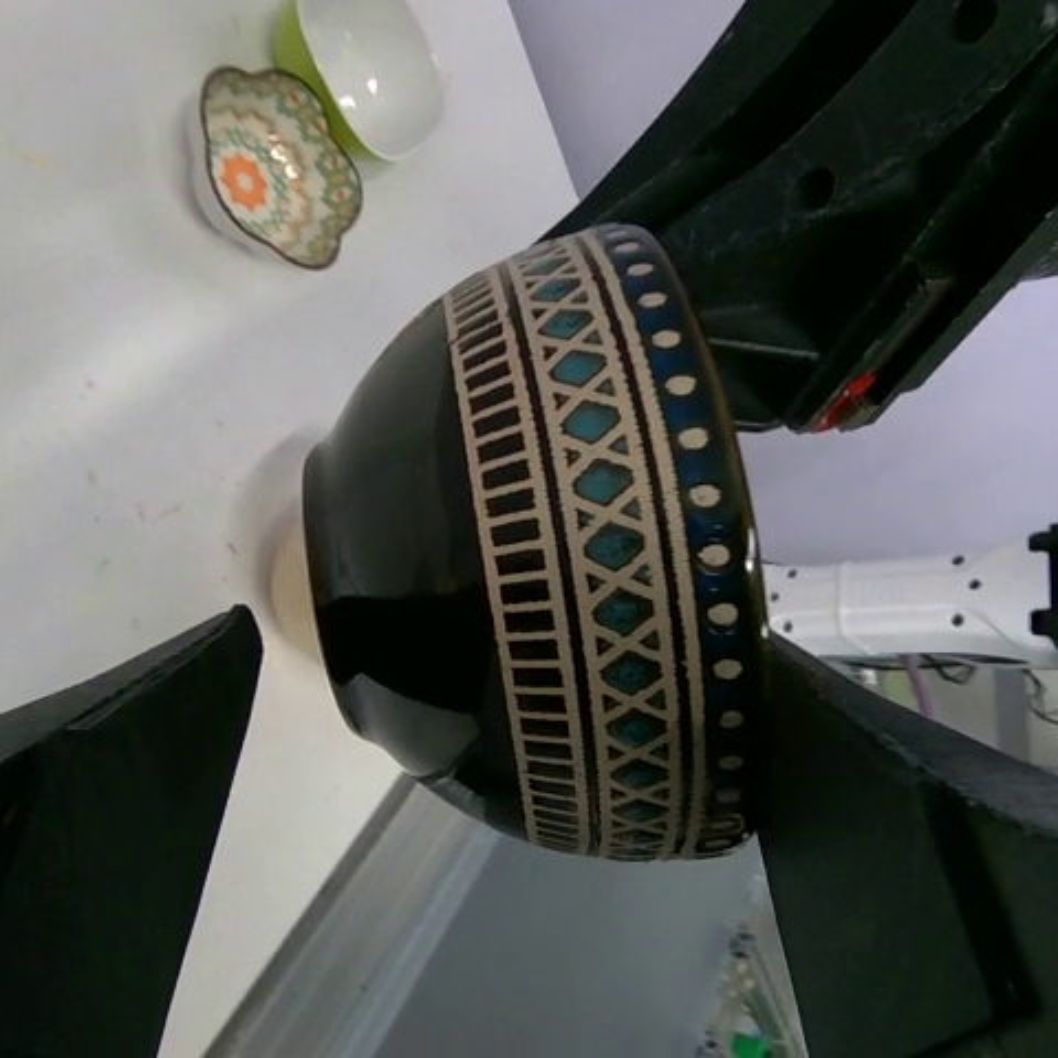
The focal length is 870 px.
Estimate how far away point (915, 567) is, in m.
0.501
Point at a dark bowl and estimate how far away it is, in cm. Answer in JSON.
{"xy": [532, 530], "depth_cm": 11.1}
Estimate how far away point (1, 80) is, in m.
0.356
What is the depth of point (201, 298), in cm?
42.9
